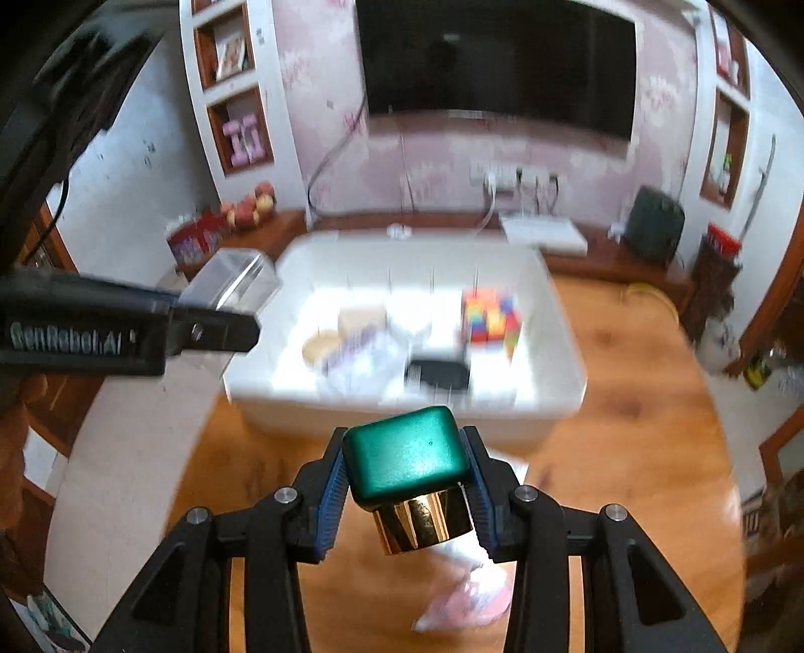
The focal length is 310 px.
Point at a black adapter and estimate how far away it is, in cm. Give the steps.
Location: (437, 374)
Edge pixels: (404, 372), (469, 377)
Span in the image = √((469 - 404)² + (377 - 372)²) = 65 px
Actual span ≈ 5.8 cm
Distance from the camera = focal length × actual span / span in the image = 310 × 5.8 / 65 = 27.7 cm
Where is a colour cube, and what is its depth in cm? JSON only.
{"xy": [490, 313], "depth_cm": 30.5}
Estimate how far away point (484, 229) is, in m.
1.120
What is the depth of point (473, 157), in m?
1.047
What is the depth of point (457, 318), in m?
0.378
